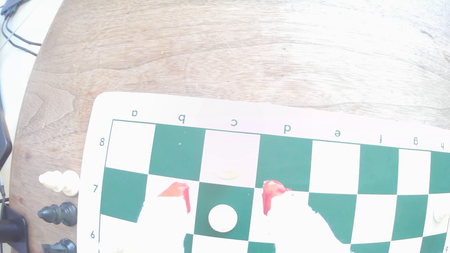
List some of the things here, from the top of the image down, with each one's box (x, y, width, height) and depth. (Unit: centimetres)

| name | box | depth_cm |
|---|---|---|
| green white chessboard | [77, 92, 373, 161] | 18.8 |
| white chess piece | [215, 167, 26, 13] | 19.4 |
| white chess piece | [39, 170, 41, 26] | 18.4 |
| black chess piece | [38, 202, 39, 24] | 17.9 |
| white chess piece | [208, 204, 29, 28] | 18.3 |

